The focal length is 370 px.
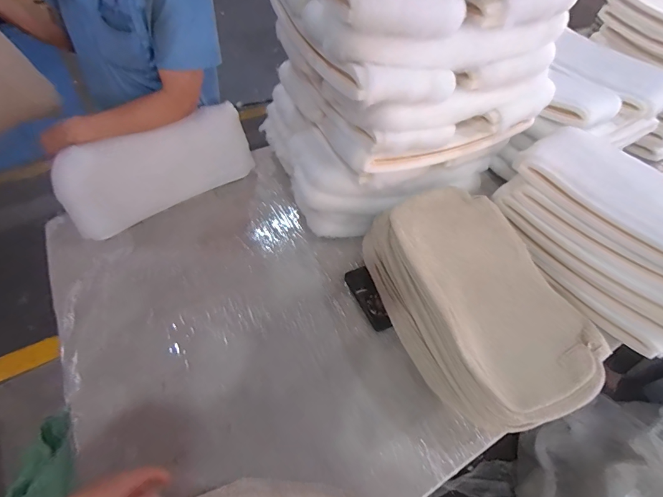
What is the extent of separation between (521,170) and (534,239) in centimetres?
15.6

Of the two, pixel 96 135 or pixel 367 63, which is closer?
pixel 367 63

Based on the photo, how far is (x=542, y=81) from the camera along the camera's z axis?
29.77 inches

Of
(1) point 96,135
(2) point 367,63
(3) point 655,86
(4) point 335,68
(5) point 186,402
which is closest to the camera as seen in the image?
(2) point 367,63

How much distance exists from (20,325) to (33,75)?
4.035ft

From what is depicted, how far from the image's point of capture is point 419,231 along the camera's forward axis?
0.754 meters

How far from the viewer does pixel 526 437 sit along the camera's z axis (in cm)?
134.0

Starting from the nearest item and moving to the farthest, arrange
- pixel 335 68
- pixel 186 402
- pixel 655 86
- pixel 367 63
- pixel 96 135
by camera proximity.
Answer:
1. pixel 367 63
2. pixel 335 68
3. pixel 186 402
4. pixel 96 135
5. pixel 655 86

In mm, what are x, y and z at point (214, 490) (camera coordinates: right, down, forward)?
(-191, 394, 599)

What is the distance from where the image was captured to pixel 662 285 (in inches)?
27.36

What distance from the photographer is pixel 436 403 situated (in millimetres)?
718

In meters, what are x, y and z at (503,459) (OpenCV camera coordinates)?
(0.621, 0.766, 1.331)

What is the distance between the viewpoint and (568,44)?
108.2 centimetres

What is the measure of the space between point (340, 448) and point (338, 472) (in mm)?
37

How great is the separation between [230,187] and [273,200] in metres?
0.128

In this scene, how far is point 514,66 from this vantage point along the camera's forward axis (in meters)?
0.678

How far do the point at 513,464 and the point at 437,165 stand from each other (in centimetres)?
116.4

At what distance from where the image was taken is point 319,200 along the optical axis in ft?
2.872

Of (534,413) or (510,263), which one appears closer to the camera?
(534,413)

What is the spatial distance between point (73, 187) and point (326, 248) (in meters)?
0.610

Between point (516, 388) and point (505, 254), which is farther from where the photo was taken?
point (505, 254)

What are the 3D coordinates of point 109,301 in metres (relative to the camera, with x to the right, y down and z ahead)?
(-0.481, 0.115, 0.795)

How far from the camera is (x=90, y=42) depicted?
2.798ft
